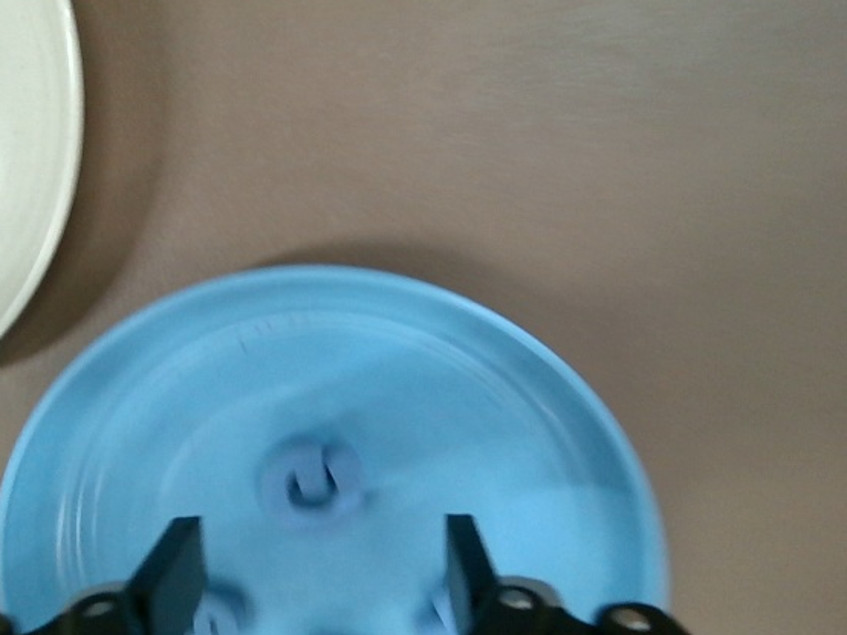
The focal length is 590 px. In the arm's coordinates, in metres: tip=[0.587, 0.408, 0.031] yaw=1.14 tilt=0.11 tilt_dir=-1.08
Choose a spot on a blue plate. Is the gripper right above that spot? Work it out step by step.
Blue plate: at (318, 412)
Where the gripper would land: (332, 492)
Gap right in the image ~ -0.003 m
Gap up in the image ~ 0.026 m
Image right, in the arm's axes = (cos(yaw), sin(yaw)) = (cos(1.14), sin(1.14)) = (0.418, 0.909)
Image up, in the arm's axes = (-sin(yaw), cos(yaw)) = (-0.909, 0.418)
Move = gap right * image right + gap up * image up = -0.003 * (0.418, 0.909) + 0.026 * (-0.909, 0.418) = (-0.025, 0.008) m
Target = tip + move = (0.587, 0.408) + (-0.025, 0.008) = (0.562, 0.416) m
Length of the move = sqrt((-0.025)**2 + 0.008**2) = 0.026 m
Lined up (within 0.02 m)? 0.026 >= 0.02, so no
